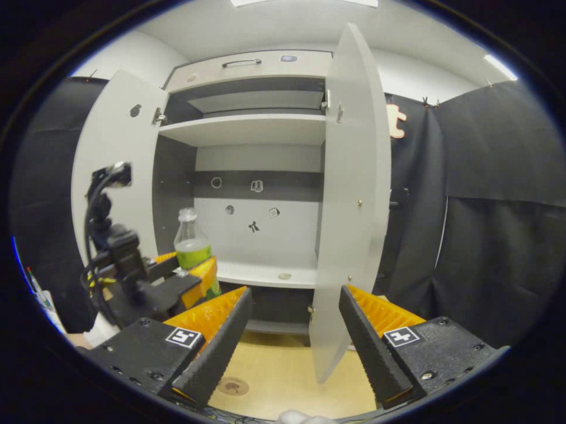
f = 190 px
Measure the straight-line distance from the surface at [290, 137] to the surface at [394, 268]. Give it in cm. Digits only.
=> 101
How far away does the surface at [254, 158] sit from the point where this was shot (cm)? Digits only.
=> 65
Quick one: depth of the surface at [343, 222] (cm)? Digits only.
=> 27
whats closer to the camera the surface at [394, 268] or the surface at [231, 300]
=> surface at [231, 300]
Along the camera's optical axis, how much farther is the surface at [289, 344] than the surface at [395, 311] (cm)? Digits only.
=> 45
